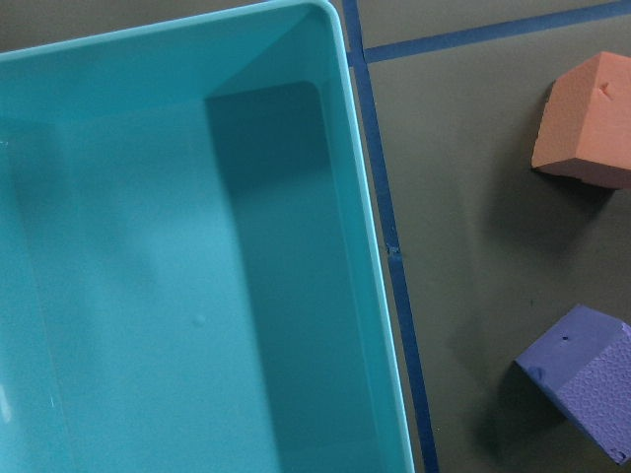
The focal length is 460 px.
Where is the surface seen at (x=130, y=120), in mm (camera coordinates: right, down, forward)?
(-129, -83, 319)

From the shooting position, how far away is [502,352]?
1.069 feet

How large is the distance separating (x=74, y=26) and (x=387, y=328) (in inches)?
11.58

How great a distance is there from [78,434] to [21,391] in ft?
0.174

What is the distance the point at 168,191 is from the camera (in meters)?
0.321

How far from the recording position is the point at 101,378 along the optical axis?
13.01 inches

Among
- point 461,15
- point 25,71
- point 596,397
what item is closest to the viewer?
point 25,71

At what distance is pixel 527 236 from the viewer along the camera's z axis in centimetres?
32.0

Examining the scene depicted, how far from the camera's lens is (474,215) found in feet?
1.050

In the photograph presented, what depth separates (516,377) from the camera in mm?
327

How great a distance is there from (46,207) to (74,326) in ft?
0.285

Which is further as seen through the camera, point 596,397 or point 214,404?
point 214,404

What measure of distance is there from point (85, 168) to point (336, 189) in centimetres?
17.7

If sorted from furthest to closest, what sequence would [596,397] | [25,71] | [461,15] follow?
[461,15], [596,397], [25,71]

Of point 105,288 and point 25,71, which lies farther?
point 105,288

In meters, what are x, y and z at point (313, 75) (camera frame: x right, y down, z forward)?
(-0.002, -0.108, 0.303)

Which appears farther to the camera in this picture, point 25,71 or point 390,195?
point 390,195

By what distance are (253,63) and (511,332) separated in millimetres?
250

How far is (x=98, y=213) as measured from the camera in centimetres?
32.3

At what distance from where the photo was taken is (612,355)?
0.884 feet

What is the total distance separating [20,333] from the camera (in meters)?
0.312

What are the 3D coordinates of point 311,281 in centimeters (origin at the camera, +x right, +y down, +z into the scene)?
(-0.3, 3.0, 32.4)

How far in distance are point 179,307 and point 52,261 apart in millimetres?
96
